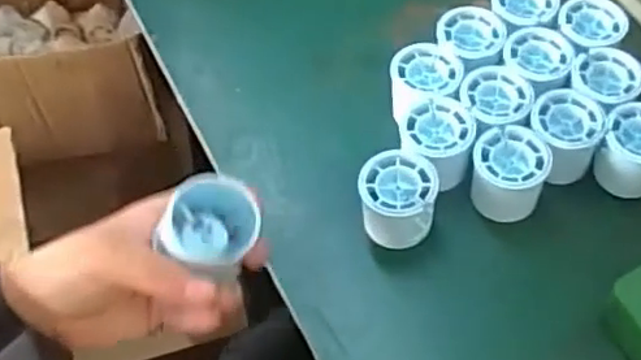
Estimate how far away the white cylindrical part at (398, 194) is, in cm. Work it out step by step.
Edges: (397, 149), (397, 250)
True span ≈ 7.4 cm
Span in the image = 250 - 149 = 101 px
Focal length ≈ 750 px
Distance from the camera = focal length · true span / span in the image = 750 · 7.4 / 101 = 55.0 cm
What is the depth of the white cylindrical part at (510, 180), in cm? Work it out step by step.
Edges: (509, 125), (509, 224)
True span ≈ 7.4 cm
Span in the image = 224 - 125 = 99 px
Distance from the camera = focal length · true span / span in the image = 750 · 7.4 / 99 = 56.1 cm
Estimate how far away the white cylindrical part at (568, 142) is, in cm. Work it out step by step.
Edges: (566, 87), (566, 185)
True span ≈ 7.5 cm
Span in the image = 185 - 87 = 98 px
Distance from the camera = focal length · true span / span in the image = 750 · 7.5 / 98 = 57.4 cm
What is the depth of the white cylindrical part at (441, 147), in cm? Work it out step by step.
Edges: (440, 97), (440, 191)
True span ≈ 7.2 cm
Span in the image = 191 - 97 = 94 px
Distance from the camera = focal length · true span / span in the image = 750 · 7.2 / 94 = 57.4 cm
